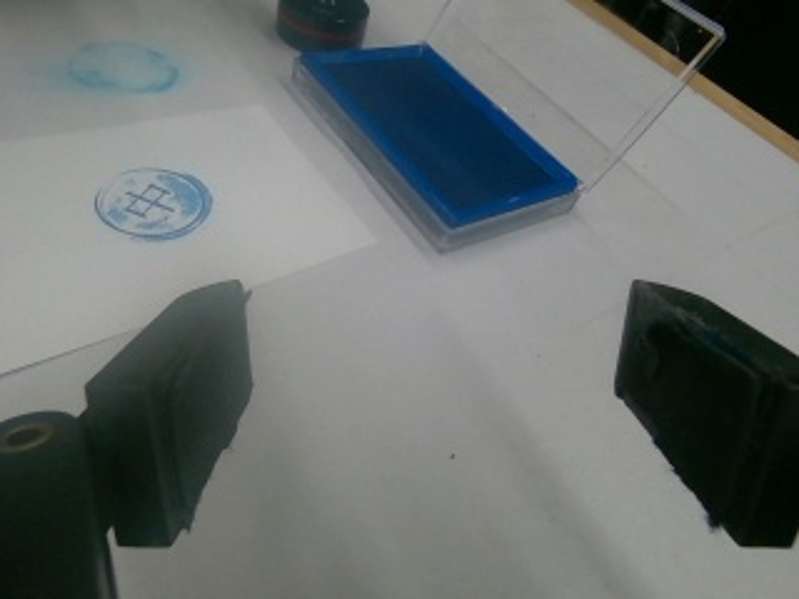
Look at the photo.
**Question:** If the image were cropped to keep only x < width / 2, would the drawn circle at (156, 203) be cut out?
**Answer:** no

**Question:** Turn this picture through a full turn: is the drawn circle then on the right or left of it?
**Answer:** left

